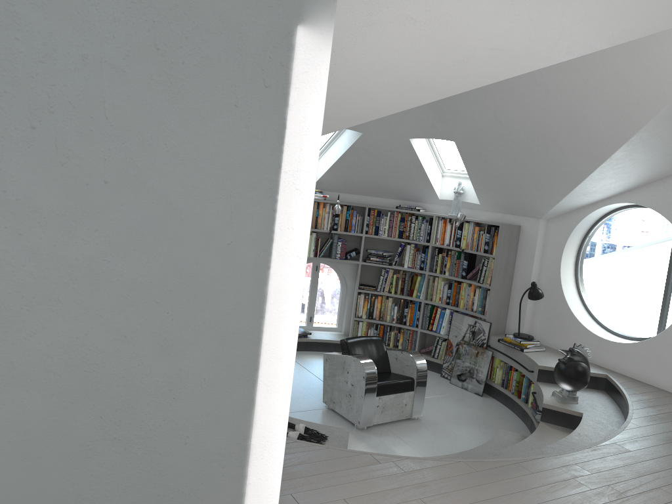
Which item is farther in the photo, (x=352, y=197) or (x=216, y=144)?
(x=352, y=197)

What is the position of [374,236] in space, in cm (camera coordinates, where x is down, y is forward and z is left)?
(3, 782, -52)

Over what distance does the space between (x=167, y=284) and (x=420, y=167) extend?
552 cm

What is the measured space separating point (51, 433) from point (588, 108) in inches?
172

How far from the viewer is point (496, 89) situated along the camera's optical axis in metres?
5.21

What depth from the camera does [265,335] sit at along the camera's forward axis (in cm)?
235

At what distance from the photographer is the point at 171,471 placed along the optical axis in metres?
2.23

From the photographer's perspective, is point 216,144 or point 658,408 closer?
point 216,144

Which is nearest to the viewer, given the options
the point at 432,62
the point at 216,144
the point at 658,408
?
the point at 216,144

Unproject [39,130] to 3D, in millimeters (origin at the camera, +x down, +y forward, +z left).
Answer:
(-328, 1843, 939)

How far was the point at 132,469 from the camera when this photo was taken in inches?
84.6

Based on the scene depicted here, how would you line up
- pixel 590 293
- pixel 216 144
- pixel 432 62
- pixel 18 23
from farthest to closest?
pixel 590 293 > pixel 432 62 > pixel 216 144 > pixel 18 23

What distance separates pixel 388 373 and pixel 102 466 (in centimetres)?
432

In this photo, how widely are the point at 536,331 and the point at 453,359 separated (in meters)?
1.08

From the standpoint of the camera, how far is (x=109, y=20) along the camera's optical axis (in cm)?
190

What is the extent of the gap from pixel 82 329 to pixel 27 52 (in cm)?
91

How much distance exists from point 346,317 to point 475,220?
2321 mm

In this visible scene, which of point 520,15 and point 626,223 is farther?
point 626,223

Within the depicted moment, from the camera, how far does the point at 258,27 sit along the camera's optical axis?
7.06 feet

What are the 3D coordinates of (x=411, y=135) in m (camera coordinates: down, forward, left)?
(-1.15, 6.78, -0.88)

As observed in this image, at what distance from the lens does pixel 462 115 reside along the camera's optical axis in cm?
593

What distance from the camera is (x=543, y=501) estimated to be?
3.24 m

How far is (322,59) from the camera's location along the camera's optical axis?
7.55 ft
